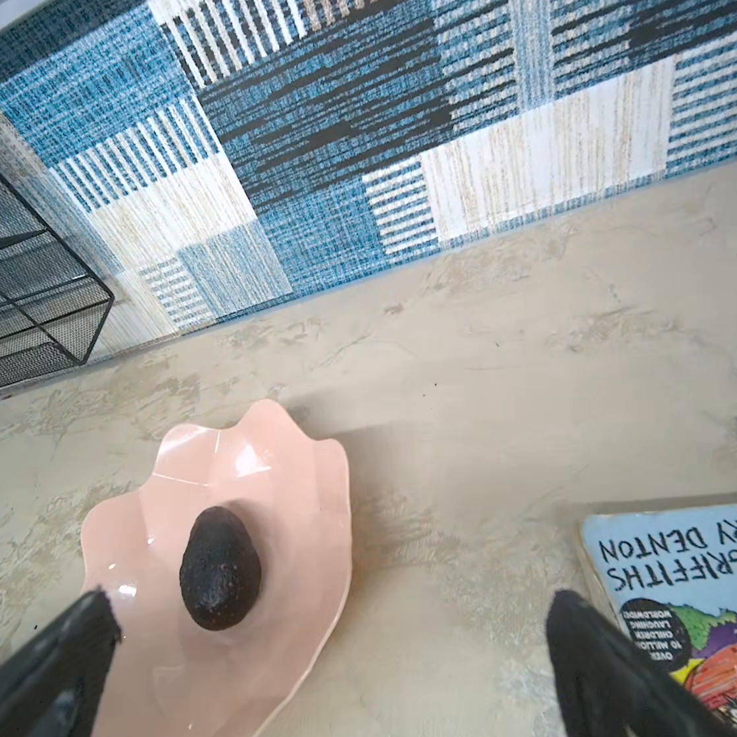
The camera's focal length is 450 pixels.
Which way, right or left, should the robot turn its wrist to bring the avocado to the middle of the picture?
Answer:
left
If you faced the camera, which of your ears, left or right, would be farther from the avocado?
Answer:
left
